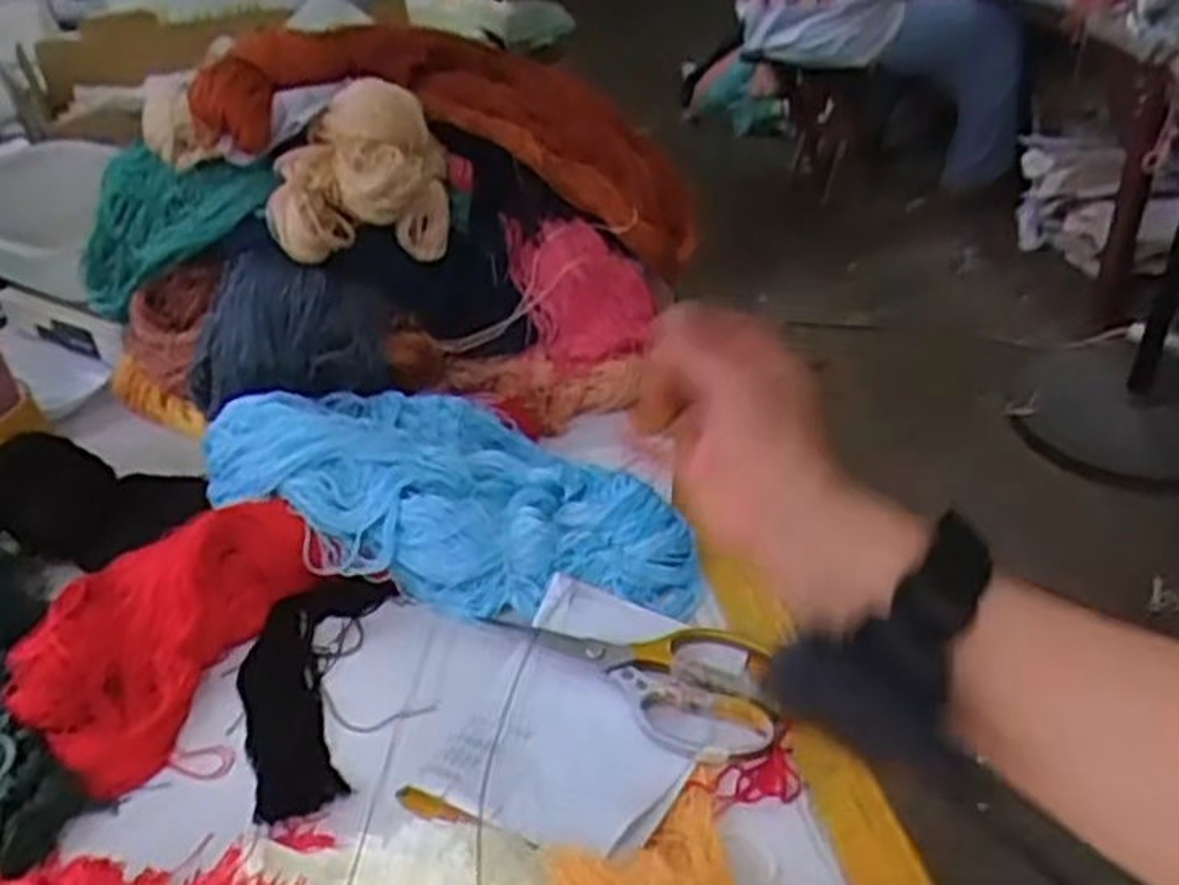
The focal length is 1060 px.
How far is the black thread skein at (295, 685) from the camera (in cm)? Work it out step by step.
Endpoints: (329, 579), (271, 824)
True size ≈ 16.9 cm
Apparent size = sqrt((329 - 271)^2 + (824 - 579)^2) = 252 px
Depth = focal length * true size / apparent size = 1060 * 16.9 / 252 = 71.1 cm
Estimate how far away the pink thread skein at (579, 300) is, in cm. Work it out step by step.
Endpoints: (519, 291), (652, 292)
True size ≈ 12.4 cm
Apparent size = sqrt((652 - 519)^2 + (292 - 291)^2) = 133 px
Depth = focal length * true size / apparent size = 1060 * 12.4 / 133 = 98.8 cm
